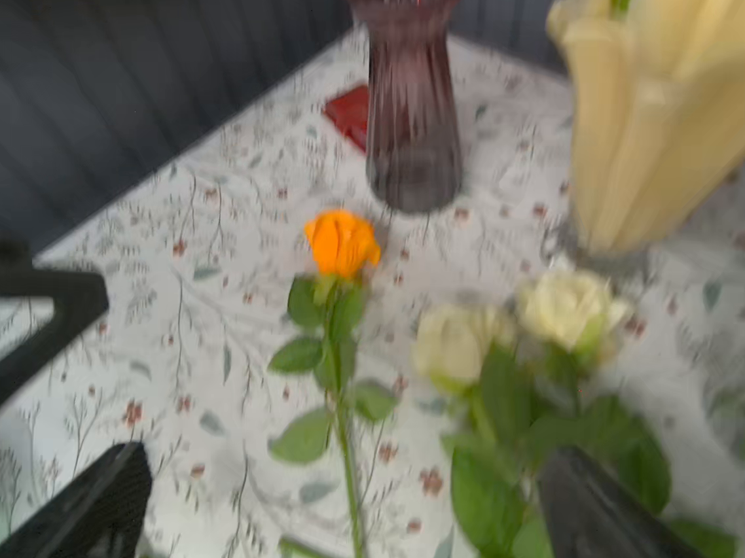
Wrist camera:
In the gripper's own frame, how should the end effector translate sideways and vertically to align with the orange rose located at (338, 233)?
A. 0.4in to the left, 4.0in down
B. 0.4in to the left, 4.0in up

A. 0.4in to the left, 4.0in down

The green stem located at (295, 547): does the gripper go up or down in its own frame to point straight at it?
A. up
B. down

B. down

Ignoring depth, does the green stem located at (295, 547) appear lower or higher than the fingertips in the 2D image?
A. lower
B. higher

A. lower

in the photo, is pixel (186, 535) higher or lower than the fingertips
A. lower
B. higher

A. lower

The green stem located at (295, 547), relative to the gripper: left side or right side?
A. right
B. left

B. left

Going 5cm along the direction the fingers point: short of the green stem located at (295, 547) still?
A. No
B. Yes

B. Yes

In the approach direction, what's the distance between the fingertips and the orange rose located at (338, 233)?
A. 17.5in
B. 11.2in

B. 11.2in

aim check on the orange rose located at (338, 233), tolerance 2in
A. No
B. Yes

A. No

